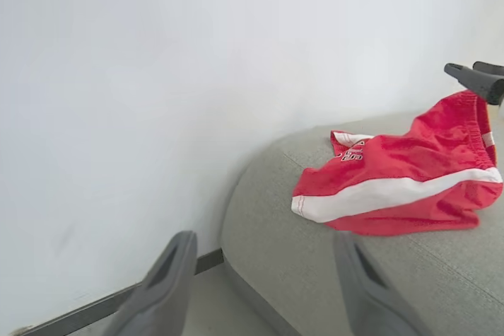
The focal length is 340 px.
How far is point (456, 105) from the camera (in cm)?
45.4
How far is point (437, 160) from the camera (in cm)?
43.3
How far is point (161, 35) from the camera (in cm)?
36.8
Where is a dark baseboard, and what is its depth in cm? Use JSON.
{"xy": [50, 330], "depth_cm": 51.3}
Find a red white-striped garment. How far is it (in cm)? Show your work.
Pixel: (408, 183)
Endpoints: (292, 197), (495, 153)
Apparent size = √((495 − 292)² + (197 − 153)²) = 208 px
Real size ≈ 27.0 cm
Depth = focal length × real size / apparent size = 340 × 27.0 / 208 = 44.1 cm
